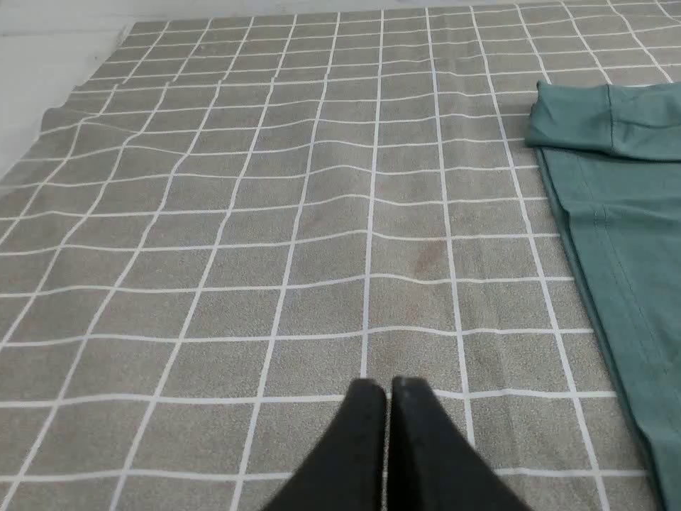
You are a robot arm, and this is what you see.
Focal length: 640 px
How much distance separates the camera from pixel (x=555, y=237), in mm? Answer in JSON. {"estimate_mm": 367}
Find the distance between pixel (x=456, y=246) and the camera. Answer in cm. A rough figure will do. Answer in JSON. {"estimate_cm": 37}
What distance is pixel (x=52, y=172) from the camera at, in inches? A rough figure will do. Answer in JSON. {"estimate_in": 19}
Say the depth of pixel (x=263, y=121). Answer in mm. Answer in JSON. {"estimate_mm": 521}
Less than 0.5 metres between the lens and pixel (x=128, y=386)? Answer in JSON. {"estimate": true}
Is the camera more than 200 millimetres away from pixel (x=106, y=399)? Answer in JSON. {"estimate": true}
